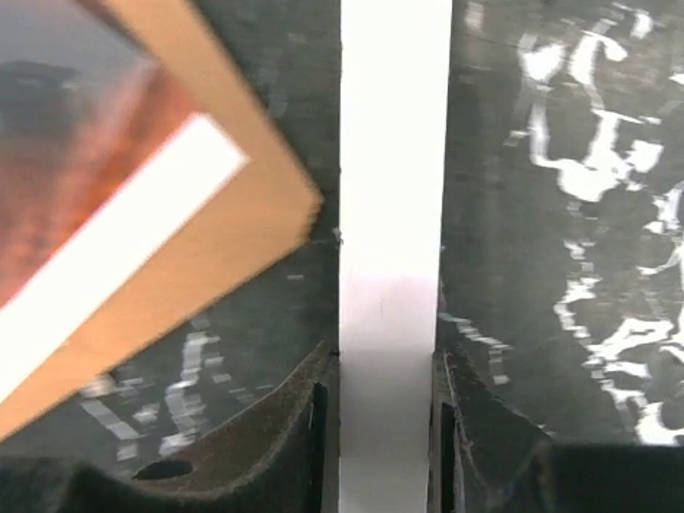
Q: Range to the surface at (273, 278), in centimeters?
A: 17.5 centimeters
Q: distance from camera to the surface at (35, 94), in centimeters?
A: 17.3 centimeters
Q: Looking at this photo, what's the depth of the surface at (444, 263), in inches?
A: 6.5 inches
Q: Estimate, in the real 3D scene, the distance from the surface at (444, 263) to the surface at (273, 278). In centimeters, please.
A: 4.7 centimeters
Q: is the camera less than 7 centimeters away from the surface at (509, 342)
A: no
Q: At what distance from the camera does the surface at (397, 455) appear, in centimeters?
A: 14.1 centimeters
